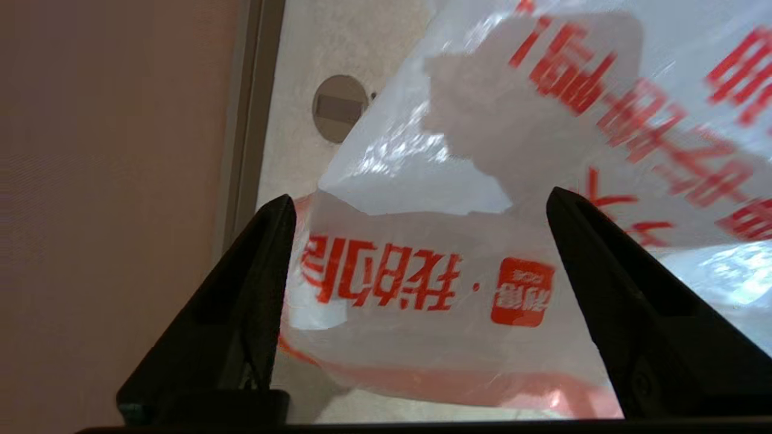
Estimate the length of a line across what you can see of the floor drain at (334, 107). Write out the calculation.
Physical size ≈ 5.9 cm
Opposite edges: (318, 131), (356, 78)
Size in the image = √((356 - 318)² + (131 - 78)²) = 65 px
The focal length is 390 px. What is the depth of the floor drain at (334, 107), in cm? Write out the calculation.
Depth = focal length · physical size / size in the image = 390 · 5.9 / 65 = 35.4 cm
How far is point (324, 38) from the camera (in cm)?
34.0
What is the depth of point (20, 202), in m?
0.24
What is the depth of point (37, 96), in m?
0.23
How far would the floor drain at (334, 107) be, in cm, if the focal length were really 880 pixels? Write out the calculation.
Depth = focal length · physical size / size in the image = 880 · 5.9 / 65 = 79.9 cm
